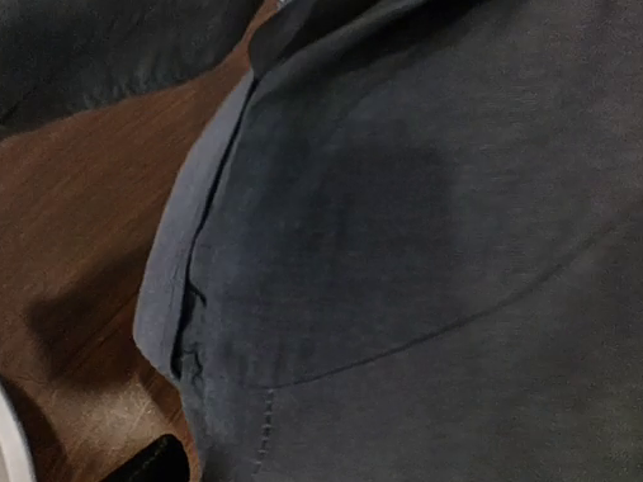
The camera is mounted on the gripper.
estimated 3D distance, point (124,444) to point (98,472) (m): 0.021
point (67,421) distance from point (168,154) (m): 0.173
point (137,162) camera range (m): 0.253
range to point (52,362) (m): 0.186
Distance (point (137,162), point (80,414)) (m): 0.153
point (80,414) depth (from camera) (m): 0.181
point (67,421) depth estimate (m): 0.176
